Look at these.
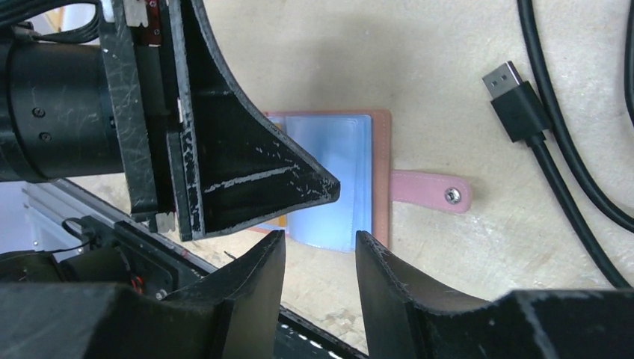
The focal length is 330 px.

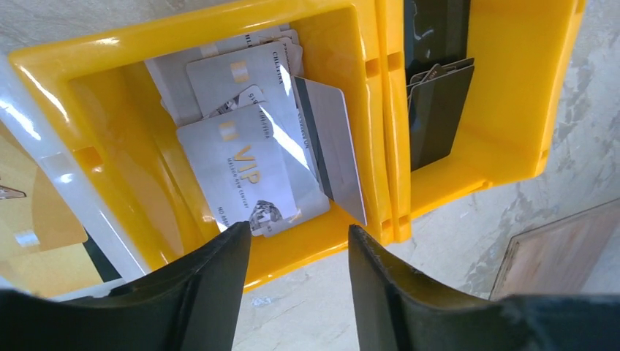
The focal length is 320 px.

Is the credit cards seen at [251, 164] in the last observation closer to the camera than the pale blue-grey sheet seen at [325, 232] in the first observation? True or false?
true
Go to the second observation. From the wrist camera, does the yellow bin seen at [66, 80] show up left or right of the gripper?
left
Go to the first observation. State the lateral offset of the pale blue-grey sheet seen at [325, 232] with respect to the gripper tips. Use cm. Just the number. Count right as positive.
0.4
